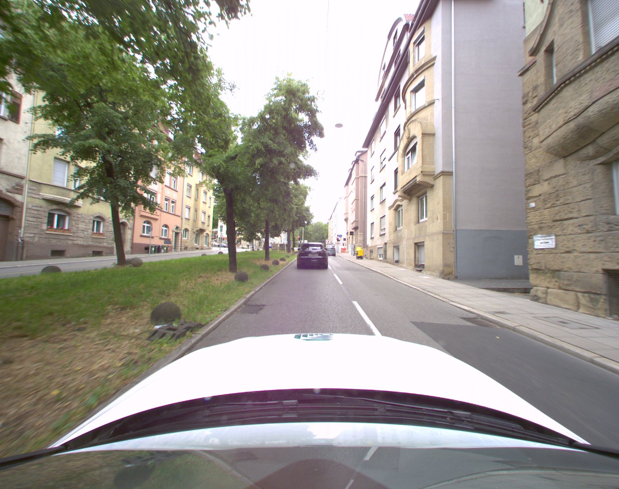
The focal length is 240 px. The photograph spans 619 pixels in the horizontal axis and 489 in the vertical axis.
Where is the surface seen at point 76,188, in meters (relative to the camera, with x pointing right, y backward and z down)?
(-8.63, -8.93, -2.07)

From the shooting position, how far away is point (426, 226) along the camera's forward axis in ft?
46.0

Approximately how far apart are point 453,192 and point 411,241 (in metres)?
4.43

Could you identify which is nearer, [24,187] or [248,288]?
[248,288]

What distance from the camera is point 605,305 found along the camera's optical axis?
5313mm

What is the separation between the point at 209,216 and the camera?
42.2 metres

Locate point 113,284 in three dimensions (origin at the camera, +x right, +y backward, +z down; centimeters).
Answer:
(-505, -623, 102)

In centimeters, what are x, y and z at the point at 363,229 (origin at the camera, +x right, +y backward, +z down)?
(785, -3464, -215)

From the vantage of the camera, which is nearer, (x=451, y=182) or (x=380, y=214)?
(x=451, y=182)

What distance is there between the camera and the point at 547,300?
654cm

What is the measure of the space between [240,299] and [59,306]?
11.0ft

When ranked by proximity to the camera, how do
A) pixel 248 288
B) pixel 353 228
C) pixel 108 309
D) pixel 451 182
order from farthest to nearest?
pixel 353 228 > pixel 451 182 > pixel 248 288 > pixel 108 309

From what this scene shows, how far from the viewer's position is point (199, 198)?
36879mm

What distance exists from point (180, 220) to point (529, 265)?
3574cm

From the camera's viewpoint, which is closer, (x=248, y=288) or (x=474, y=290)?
(x=248, y=288)

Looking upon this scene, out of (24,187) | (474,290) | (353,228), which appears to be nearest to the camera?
(474,290)

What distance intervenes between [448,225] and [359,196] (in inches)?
938

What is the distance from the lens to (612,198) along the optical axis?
5.36 m

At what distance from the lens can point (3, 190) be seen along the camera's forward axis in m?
14.2

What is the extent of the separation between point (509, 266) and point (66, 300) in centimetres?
1627

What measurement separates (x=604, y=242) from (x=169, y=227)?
116ft

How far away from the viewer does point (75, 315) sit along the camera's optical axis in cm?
395

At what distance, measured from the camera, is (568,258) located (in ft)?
19.8
